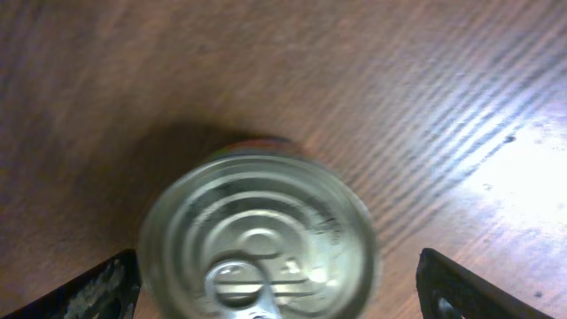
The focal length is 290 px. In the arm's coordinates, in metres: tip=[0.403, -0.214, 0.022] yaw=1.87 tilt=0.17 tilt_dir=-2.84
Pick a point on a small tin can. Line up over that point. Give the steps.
Small tin can: at (260, 208)
Going straight down, the gripper lands at: (280, 263)
Offset right in the image ≈ -0.006 m
Offset up in the image ≈ 0.019 m
Image right, in the arm's axes = (cos(yaw), sin(yaw)) = (cos(1.87), sin(1.87)) = (-0.295, 0.956)
Image up, in the arm's axes = (-sin(yaw), cos(yaw)) = (-0.956, -0.295)
Move = offset right × image right + offset up × image up = -0.006 × (-0.295, 0.956) + 0.019 × (-0.956, -0.295) = (-0.016, -0.011) m
New position = tip + move = (0.403, -0.214) + (-0.016, -0.011) = (0.387, -0.225) m
Length of the move = √((-0.016)² + (-0.011)²) = 0.019 m
Already lined up (within 0.02 m)? 0.019 < 0.02, so yes
